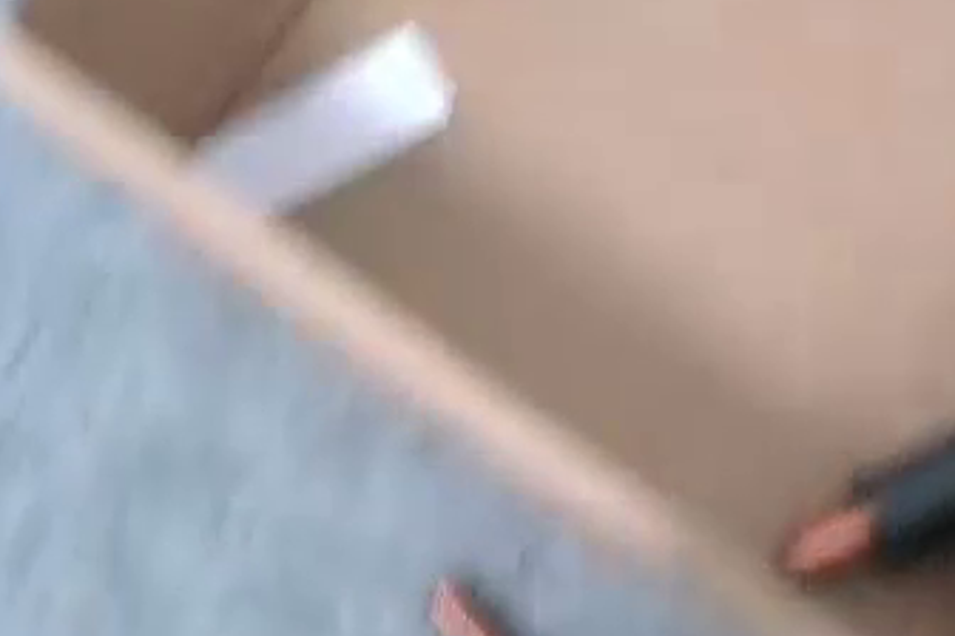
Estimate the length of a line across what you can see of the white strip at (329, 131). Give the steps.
True span ~ 2.1 cm
Endpoints: (301, 83), (357, 176)
Span in the image = sqrt((357 - 301)**2 + (176 - 83)**2) = 109 px
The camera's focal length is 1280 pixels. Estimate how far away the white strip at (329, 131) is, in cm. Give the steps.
Distance from the camera = focal length * true span / span in the image = 1280 * 2.1 / 109 = 24.7 cm
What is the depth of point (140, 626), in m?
0.234
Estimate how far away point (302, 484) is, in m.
0.237
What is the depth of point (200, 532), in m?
0.236
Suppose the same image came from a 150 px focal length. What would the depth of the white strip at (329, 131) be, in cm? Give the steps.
Distance from the camera = focal length * true span / span in the image = 150 * 2.1 / 109 = 2.9 cm
